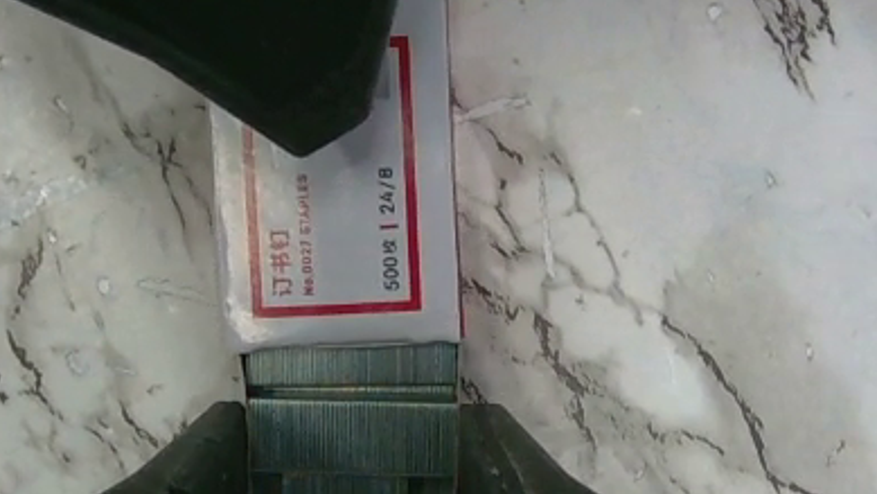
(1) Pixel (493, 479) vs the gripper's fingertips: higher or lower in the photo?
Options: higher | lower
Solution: lower
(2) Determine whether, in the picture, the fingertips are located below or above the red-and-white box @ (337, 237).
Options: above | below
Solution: below
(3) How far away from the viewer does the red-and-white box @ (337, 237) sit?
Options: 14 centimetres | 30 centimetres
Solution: 14 centimetres
